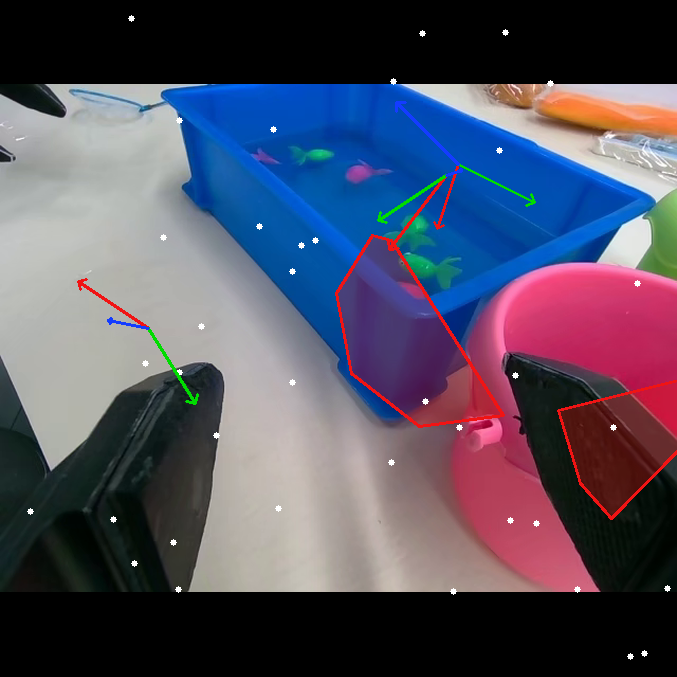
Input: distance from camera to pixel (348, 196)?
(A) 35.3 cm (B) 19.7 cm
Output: A
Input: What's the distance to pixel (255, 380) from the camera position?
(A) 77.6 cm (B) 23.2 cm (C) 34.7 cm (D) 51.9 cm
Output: B
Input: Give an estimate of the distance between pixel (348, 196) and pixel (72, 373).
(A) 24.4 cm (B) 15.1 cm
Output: A
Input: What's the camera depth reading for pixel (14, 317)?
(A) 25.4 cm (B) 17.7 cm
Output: A
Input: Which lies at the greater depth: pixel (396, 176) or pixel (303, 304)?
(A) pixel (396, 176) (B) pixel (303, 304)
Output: A
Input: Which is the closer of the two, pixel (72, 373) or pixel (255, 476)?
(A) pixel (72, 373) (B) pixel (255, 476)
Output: B
